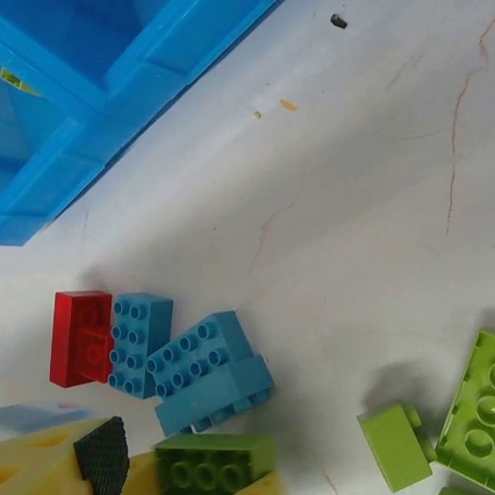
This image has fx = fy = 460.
the blue lego at (141, 330) distance from viewpoint - 11.3in
the blue brick at (234, 388) offset left or right - Left: 1.6in
required lateral move for the blue lego at (141, 330) - Left
